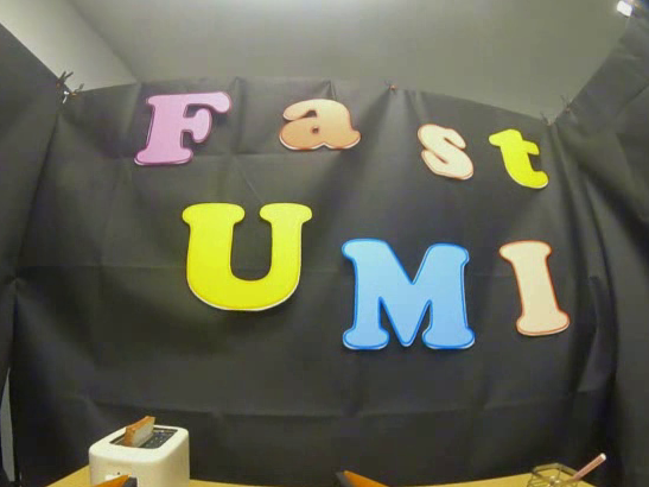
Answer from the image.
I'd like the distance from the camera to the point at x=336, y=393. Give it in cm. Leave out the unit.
79.9
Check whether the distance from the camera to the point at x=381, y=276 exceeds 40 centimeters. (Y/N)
Y.
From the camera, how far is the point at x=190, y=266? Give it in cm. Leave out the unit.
87.6
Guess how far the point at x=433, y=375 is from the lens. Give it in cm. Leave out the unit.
84.5
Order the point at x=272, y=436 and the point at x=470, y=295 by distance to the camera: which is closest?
point at x=272, y=436
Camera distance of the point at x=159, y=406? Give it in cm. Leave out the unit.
72.6
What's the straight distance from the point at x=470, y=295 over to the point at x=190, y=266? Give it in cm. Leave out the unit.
70.0
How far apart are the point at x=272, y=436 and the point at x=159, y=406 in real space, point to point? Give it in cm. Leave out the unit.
26.7
